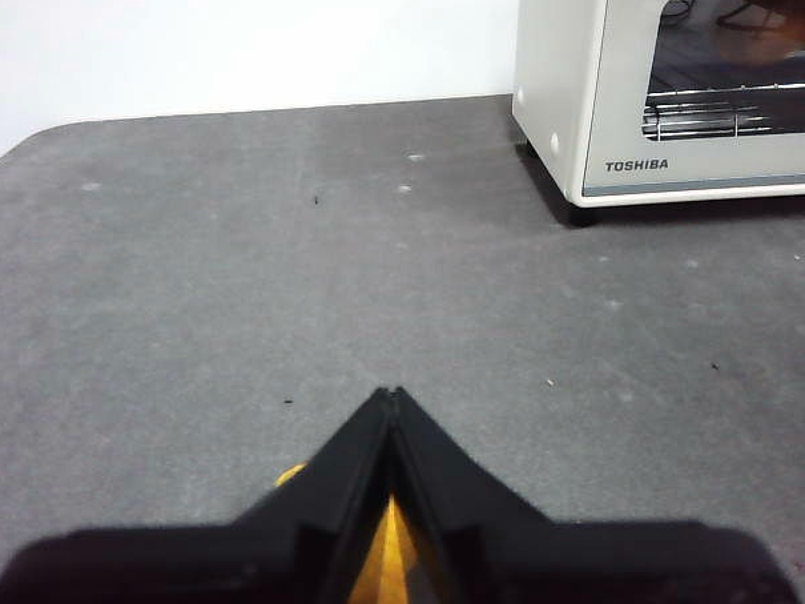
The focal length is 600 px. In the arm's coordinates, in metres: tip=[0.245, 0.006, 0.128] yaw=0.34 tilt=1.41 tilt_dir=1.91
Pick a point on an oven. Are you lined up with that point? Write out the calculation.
Oven: pixel (661, 72)
Going straight down, the gripper lands: below the picture
Gap right in the picture: about 0.164 m
Gap up in the picture: about 0.288 m
Picture right, in the arm's axes = (cos(yaw), sin(yaw)) = (cos(0.34), sin(0.34)) = (0.943, 0.333)
Picture up, in the arm's axes = (-sin(yaw), cos(yaw)) = (-0.333, 0.943)
Move = gap right * picture right + gap up * picture up = 0.164 * (0.943, 0.333) + 0.288 * (-0.333, 0.943) = (0.059, 0.326) m
Goal = tip + move = (0.245, 0.006) + (0.059, 0.326) = (0.304, 0.332) m
Distance to move = sqrt(0.059^2 + 0.326^2) = 0.331 m
Lined up (within 0.02 m)? 0.331 >= 0.02, so no
